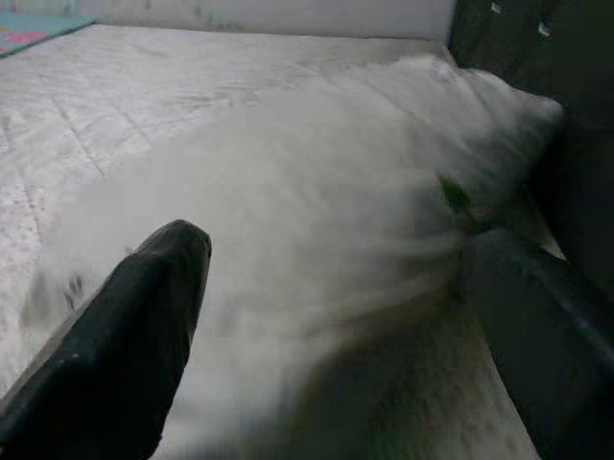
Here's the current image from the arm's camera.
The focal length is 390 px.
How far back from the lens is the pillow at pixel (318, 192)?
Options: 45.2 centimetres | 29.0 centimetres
29.0 centimetres

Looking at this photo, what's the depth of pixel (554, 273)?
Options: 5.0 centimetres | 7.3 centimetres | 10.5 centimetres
7.3 centimetres

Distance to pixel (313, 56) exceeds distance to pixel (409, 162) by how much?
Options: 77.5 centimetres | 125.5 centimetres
77.5 centimetres

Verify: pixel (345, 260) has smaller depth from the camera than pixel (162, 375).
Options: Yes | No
No

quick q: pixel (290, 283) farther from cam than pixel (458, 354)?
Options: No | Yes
No

